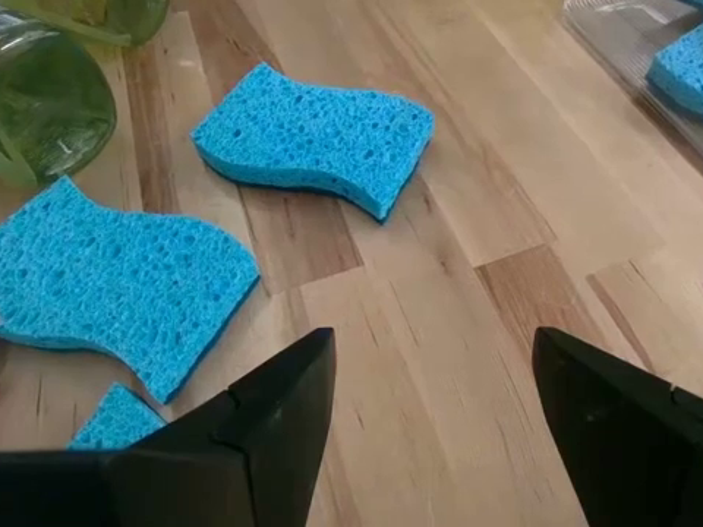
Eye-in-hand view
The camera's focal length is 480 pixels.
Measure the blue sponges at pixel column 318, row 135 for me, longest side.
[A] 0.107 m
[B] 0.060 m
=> A
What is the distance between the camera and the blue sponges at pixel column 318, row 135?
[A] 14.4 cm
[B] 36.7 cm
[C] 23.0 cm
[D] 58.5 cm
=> C
